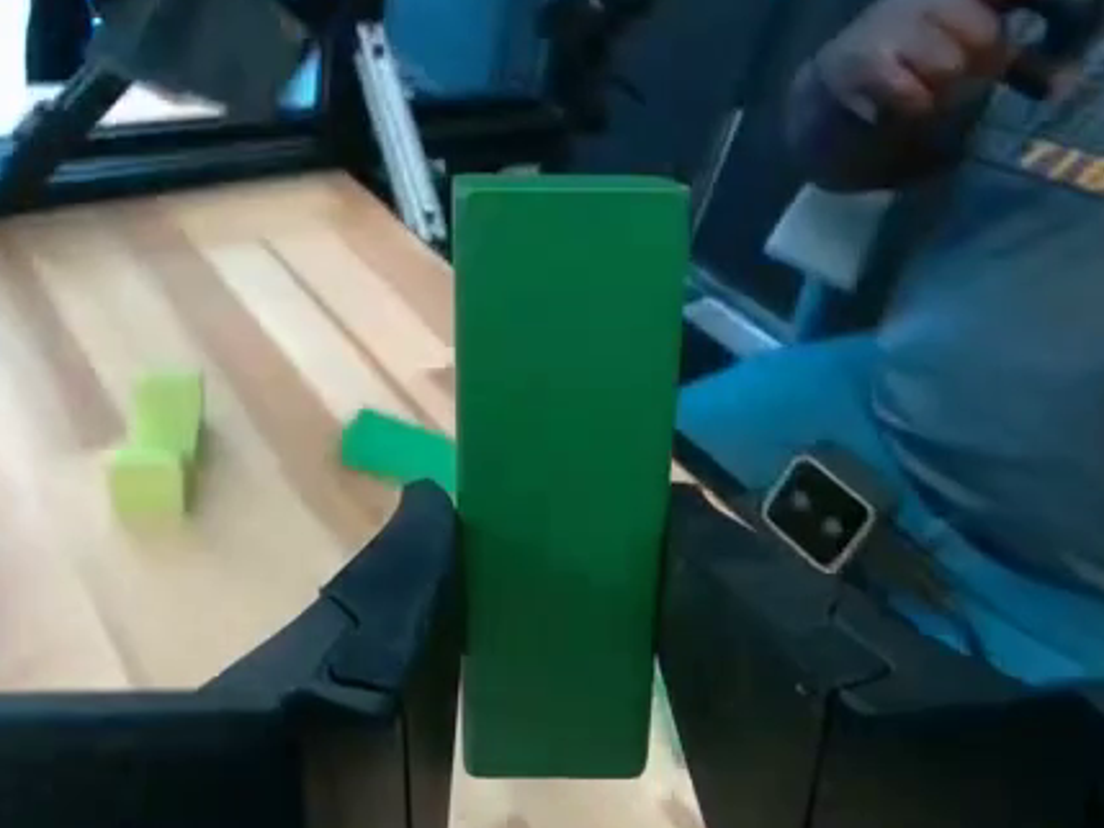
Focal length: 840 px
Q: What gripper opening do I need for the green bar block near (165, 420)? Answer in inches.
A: 1.2 inches
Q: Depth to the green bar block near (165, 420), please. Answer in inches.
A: 14.3 inches
